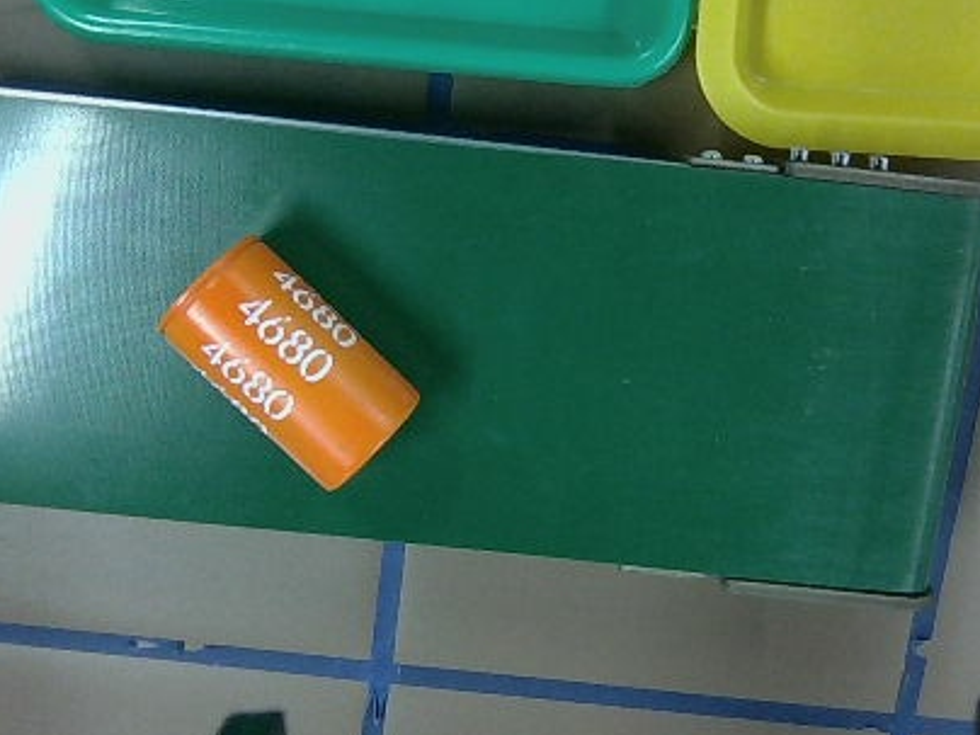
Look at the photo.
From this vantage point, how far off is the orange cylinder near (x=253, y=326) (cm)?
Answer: 38.2 cm
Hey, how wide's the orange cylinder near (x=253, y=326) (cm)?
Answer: 4.6 cm
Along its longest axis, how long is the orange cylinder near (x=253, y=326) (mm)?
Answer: 84 mm
